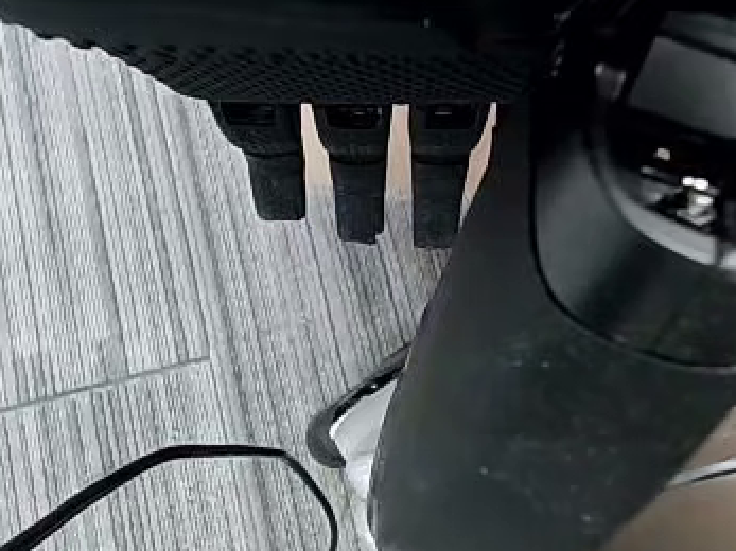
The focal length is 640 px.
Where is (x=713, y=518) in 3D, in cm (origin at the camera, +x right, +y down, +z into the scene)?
(5.9, 4.2, 11.0)

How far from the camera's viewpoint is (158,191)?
0.64 m

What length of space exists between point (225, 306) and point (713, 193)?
1.934 feet

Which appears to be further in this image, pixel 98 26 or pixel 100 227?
pixel 100 227

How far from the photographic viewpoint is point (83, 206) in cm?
64.4

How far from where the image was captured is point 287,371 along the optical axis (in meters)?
0.61

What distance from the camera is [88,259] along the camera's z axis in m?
0.64

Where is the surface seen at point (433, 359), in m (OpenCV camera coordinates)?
(0.009, 0.012, 0.091)

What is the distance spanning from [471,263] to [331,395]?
21.35 inches

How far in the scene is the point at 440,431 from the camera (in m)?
0.09

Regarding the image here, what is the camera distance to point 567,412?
75mm

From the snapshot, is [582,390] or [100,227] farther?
[100,227]

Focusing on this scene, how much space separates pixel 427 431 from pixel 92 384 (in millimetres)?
589

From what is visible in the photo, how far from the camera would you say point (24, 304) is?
2.072ft

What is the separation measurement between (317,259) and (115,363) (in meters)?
0.21

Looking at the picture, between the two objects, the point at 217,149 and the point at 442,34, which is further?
the point at 217,149

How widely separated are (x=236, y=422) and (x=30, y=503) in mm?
186

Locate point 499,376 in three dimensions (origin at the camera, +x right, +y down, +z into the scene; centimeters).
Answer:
(1.6, 1.2, 7.9)

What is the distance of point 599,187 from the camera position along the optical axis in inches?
2.33

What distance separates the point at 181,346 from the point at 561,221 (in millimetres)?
594

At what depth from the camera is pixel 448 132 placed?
0.12 m
